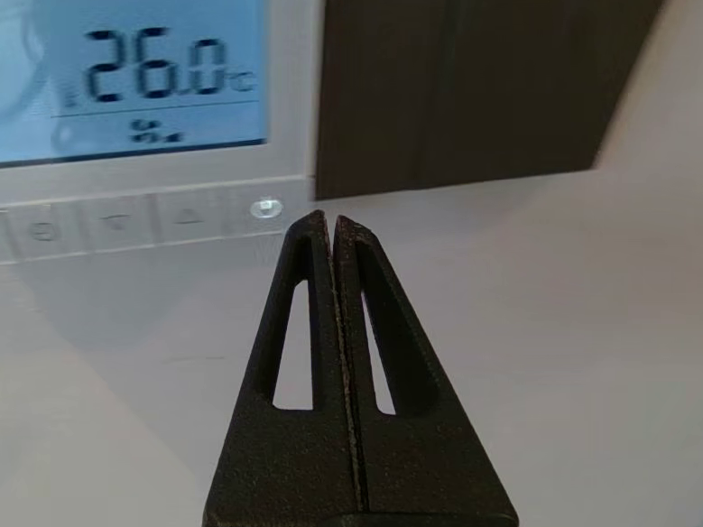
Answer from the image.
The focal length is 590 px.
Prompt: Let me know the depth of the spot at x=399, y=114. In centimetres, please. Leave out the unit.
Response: 13.3

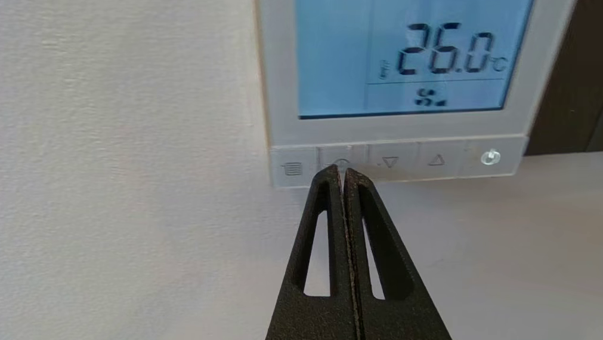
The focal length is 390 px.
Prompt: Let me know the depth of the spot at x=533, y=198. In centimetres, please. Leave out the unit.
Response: 15.3

